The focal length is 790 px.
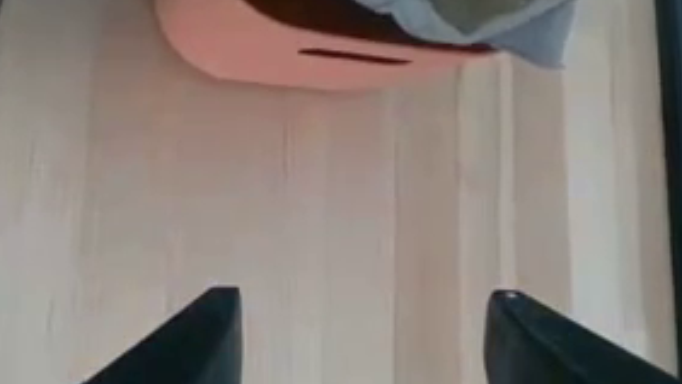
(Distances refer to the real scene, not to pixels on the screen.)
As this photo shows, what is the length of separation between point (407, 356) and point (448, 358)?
0.030 metres

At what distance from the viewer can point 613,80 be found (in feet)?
1.984

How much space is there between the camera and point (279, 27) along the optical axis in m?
0.348

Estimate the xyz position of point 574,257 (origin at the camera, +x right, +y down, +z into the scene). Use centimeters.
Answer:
(16.0, 4.5, 55.5)

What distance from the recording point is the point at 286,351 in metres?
0.441

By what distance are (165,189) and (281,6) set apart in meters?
0.133

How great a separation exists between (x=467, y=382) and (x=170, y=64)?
0.264m

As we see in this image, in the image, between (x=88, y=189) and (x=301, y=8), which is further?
(x=88, y=189)

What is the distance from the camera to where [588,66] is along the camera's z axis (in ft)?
1.954

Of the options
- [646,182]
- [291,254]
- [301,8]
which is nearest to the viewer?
[301,8]

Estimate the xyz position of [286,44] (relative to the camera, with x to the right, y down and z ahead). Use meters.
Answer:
(-0.026, -0.070, 0.375)

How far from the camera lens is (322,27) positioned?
353 mm

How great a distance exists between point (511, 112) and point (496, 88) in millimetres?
19

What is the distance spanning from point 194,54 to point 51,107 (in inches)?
3.15

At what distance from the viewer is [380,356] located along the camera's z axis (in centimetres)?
47.0

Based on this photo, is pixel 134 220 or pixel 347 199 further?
pixel 347 199

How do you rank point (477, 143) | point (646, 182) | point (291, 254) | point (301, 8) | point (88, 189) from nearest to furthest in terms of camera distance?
point (301, 8) → point (88, 189) → point (291, 254) → point (477, 143) → point (646, 182)

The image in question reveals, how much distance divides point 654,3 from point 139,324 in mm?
478

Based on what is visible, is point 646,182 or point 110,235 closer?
point 110,235

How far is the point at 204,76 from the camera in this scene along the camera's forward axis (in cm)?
44.9

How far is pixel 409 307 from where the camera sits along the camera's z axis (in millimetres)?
485

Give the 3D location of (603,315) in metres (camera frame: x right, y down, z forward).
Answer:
(0.181, 0.086, 0.557)

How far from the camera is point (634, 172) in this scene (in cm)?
59.7
